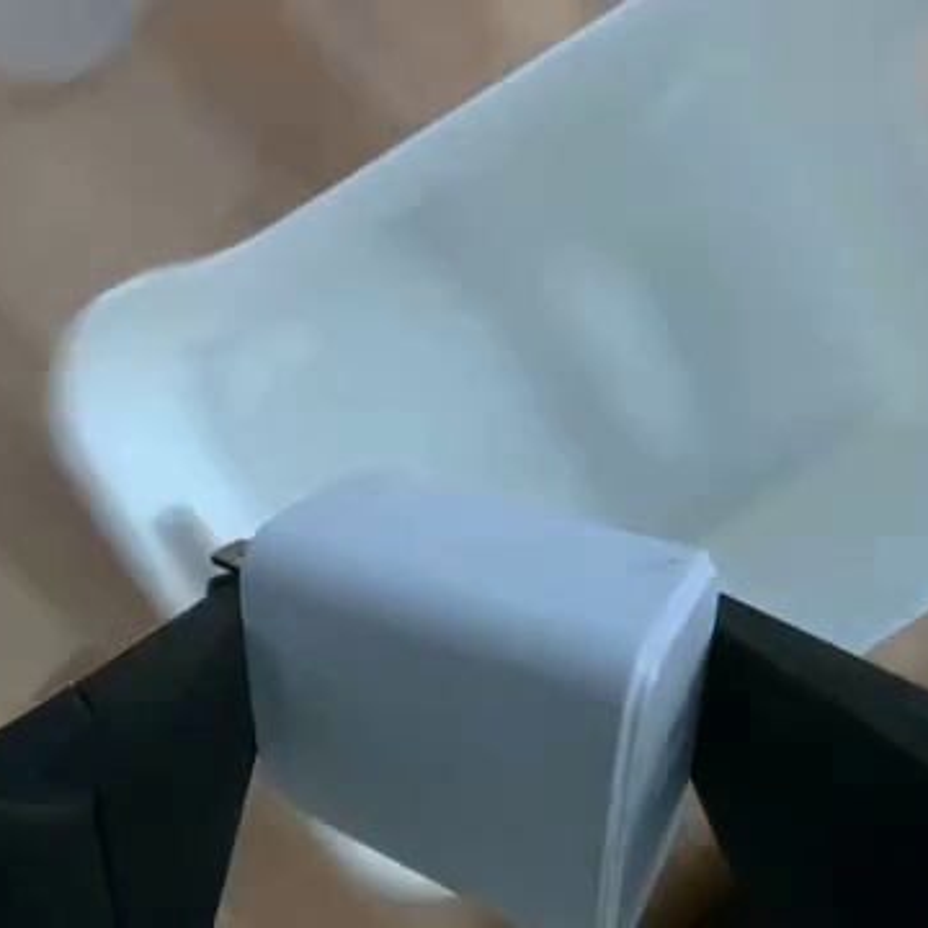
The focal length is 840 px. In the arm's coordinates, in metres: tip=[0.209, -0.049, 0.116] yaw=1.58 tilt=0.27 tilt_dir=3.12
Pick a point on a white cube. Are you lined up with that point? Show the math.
White cube: at (454, 697)
Where the gripper would land: (474, 608)
Offset right in the image ≈ -0.005 m
Offset up in the image ≈ -0.002 m
Image right, in the arm's axes = (cos(yaw), sin(yaw)) = (cos(1.58), sin(1.58)) = (-0.009, 1.000)
Image up, in the arm's axes = (-sin(yaw), cos(yaw)) = (-1.000, -0.009)
Move = offset right * image right + offset up * image up = -0.005 * (-0.009, 1.000) + (-0.002) * (-1.000, -0.009) = (0.002, -0.005) m
New position = tip + move = (0.209, -0.049) + (0.002, -0.005) = (0.211, -0.054) m
Length of the move = sqrt(0.002^2 + (-0.005)^2) = 0.005 m
Lined up (within 0.02 m)? 0.005 < 0.02, so yes
